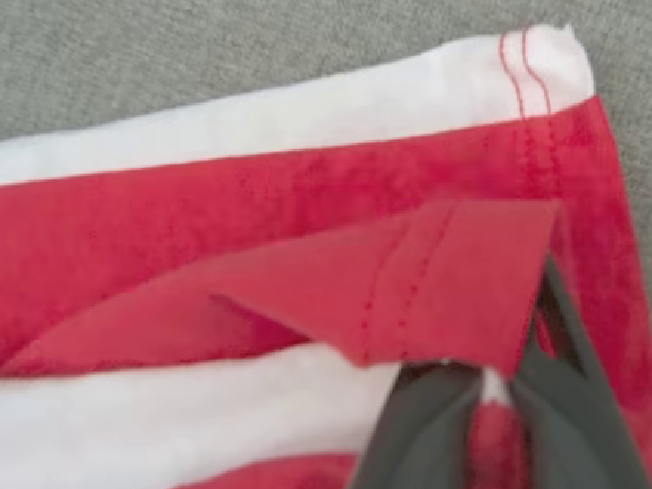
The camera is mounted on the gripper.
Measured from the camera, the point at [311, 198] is 15.0 cm away.
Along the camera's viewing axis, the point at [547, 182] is 13.4 cm out.
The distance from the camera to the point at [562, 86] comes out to 13.4 cm.
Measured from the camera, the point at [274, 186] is 15.2 cm away.
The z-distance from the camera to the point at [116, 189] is 16.1 cm.
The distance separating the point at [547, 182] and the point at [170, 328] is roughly 7.3 cm.
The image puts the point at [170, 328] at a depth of 13.5 cm.
